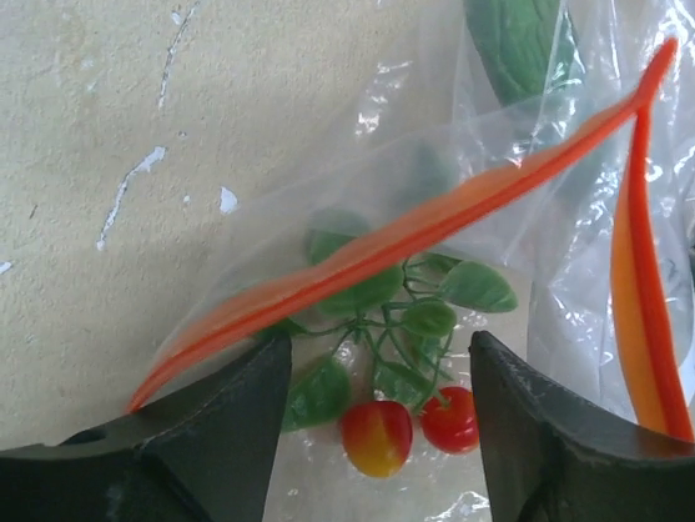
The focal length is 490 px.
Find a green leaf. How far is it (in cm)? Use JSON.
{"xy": [476, 287], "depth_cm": 17.1}
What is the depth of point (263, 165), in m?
0.142
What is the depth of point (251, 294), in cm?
14.3
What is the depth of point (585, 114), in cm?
15.5
